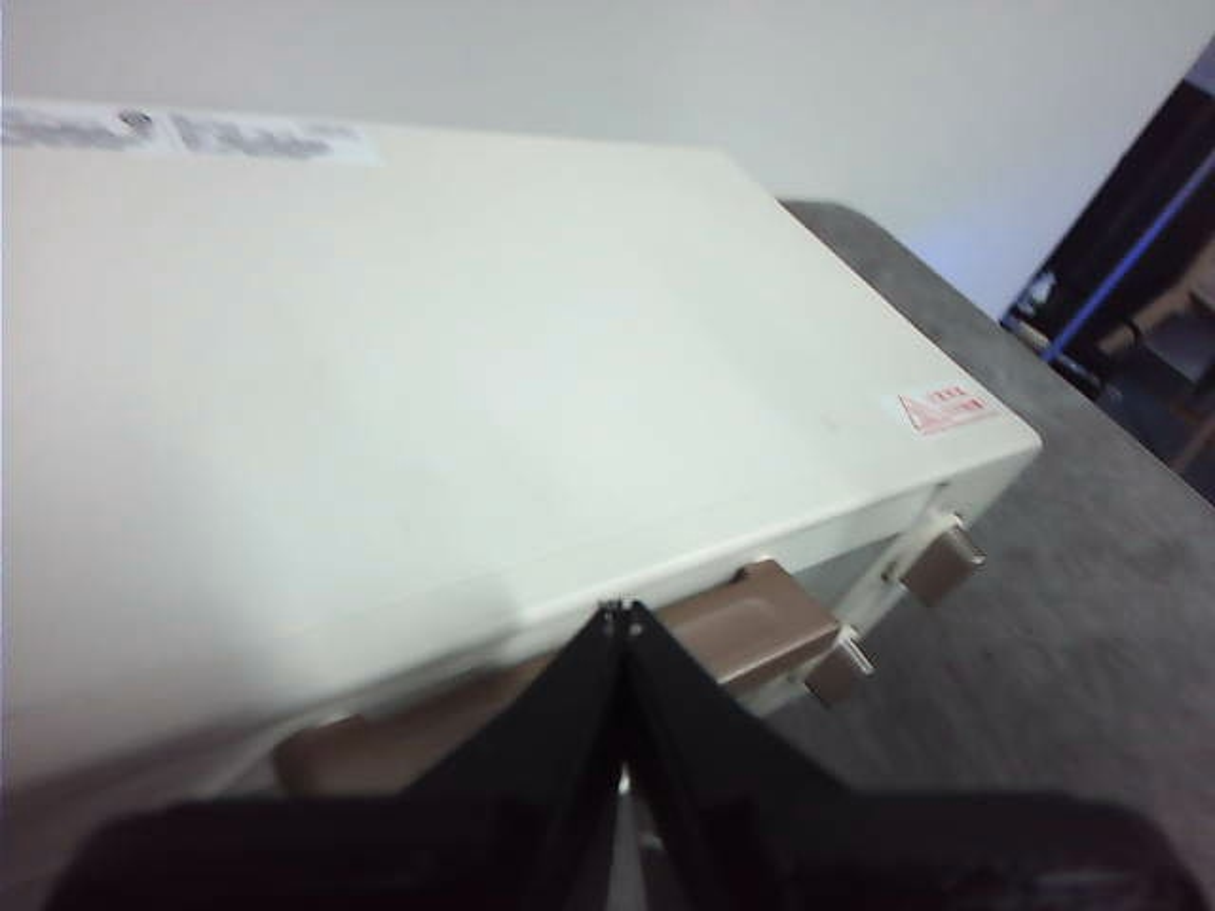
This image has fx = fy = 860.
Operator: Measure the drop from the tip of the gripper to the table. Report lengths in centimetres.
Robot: I'd estimate 4.3 centimeters.
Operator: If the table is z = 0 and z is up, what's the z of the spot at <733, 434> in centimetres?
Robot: It's 0.0 centimeters up.
